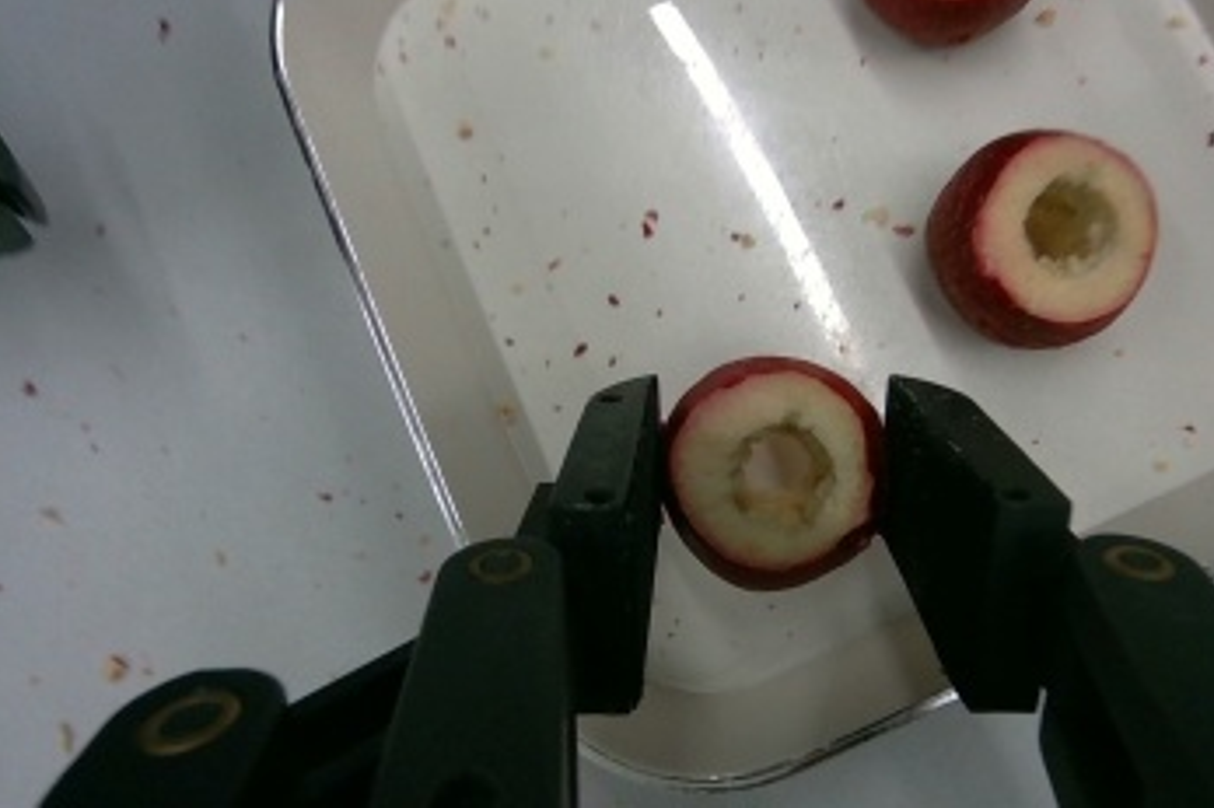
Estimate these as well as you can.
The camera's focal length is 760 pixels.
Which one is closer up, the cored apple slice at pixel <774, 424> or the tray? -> the cored apple slice
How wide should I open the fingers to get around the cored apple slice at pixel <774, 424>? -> roughly 0.023 meters
